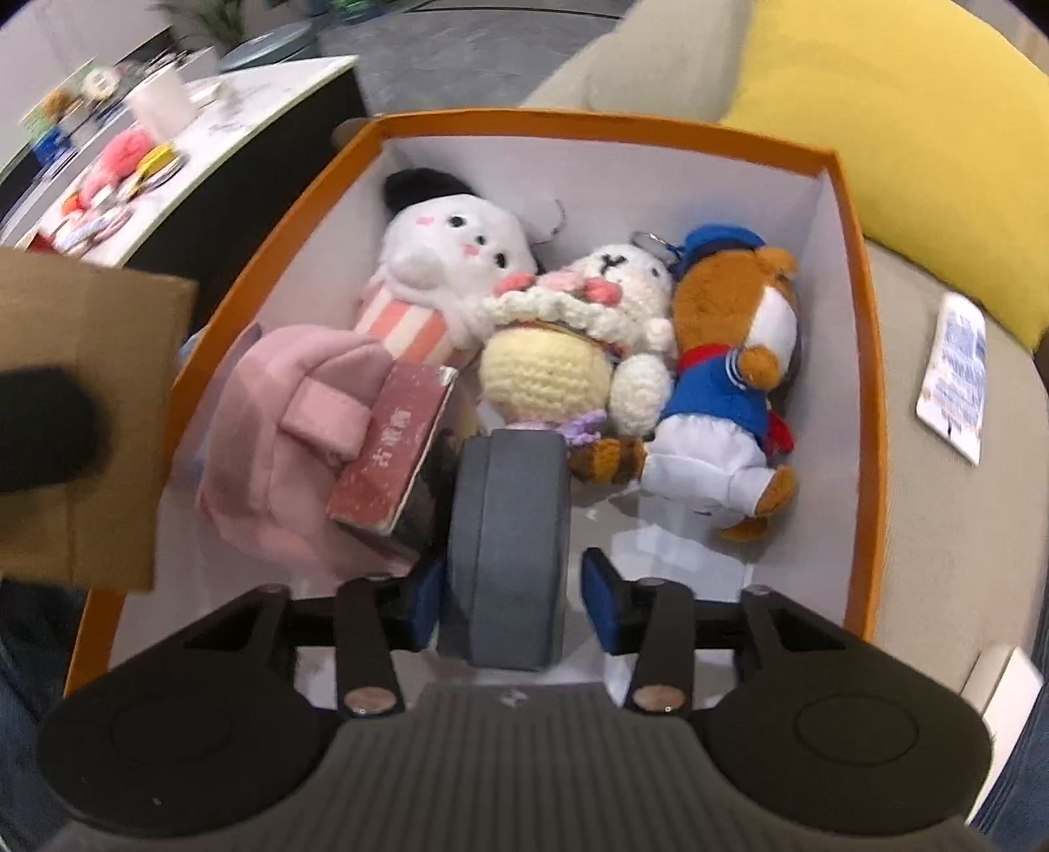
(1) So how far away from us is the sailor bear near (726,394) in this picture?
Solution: 163 mm
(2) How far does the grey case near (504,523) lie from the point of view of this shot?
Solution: 129 mm
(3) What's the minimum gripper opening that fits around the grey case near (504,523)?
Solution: 31 mm
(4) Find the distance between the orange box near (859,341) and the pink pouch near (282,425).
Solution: 163 mm
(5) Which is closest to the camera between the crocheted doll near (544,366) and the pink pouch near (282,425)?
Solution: the pink pouch
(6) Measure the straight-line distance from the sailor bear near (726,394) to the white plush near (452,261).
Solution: 125 mm
